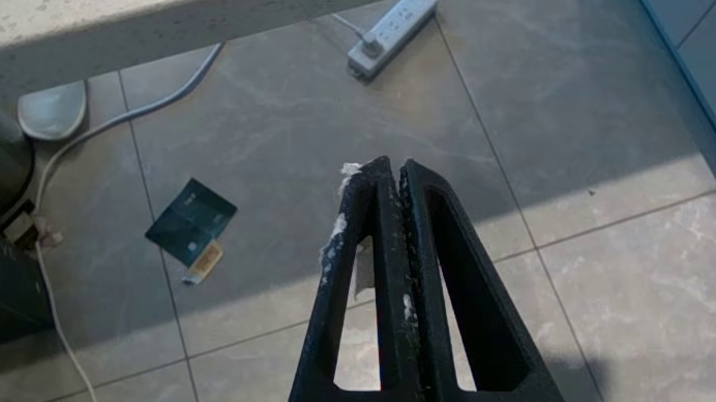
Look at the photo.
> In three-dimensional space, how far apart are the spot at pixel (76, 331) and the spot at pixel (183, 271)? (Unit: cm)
About 18.9 cm
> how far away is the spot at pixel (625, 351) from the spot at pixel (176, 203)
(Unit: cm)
About 76.8 cm
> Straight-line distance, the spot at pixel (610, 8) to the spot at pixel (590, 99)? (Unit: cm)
About 21.2 cm
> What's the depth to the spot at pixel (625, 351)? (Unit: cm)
About 108.1 cm
